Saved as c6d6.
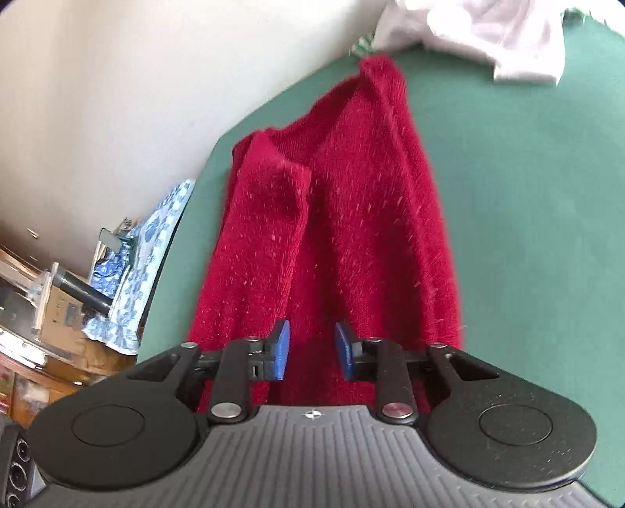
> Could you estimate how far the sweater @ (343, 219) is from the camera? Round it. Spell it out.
Twenty-two centimetres.
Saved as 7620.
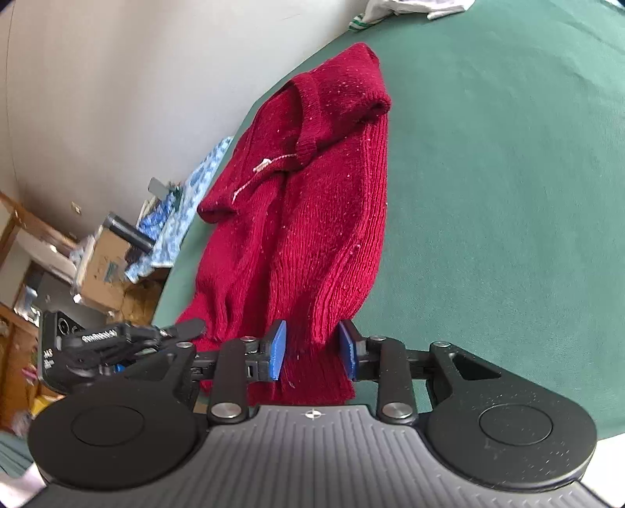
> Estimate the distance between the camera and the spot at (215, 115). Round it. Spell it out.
Eighty-one centimetres.
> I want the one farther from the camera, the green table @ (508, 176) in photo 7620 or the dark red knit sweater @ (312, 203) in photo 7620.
The dark red knit sweater.
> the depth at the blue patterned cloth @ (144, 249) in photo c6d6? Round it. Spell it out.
Sixty-six centimetres.
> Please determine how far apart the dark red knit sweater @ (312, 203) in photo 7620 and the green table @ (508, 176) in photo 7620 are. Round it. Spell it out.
Fourteen centimetres.
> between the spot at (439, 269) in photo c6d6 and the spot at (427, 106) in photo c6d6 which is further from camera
The spot at (427, 106) in photo c6d6.
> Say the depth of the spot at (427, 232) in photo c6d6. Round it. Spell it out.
Eighteen centimetres.
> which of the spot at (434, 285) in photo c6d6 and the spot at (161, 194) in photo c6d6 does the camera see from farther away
The spot at (161, 194) in photo c6d6.
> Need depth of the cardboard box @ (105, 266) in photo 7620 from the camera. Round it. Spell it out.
One hundred eleven centimetres.
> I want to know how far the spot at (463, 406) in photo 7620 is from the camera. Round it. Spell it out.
Five centimetres.
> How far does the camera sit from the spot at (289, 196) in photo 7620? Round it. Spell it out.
Twenty-six centimetres.
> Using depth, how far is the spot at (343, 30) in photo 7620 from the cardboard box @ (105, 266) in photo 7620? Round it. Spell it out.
One hundred thirty-four centimetres.
